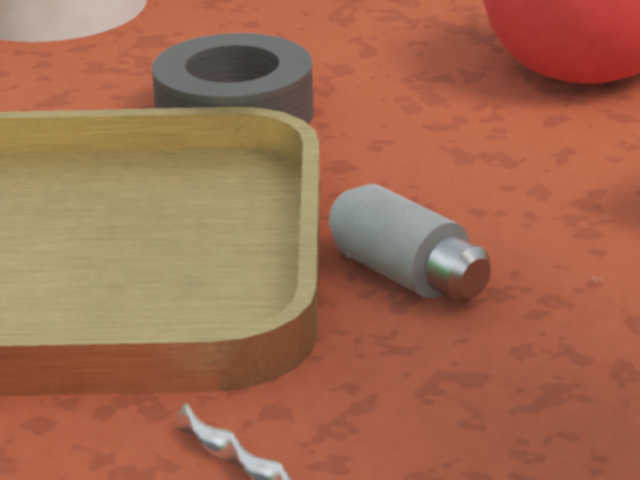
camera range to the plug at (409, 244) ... 22 inches.
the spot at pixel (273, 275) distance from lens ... 23 inches.
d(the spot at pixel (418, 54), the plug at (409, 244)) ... 7 inches.
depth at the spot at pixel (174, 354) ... 21 inches.
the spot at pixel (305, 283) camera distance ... 22 inches.
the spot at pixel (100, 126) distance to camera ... 26 inches.
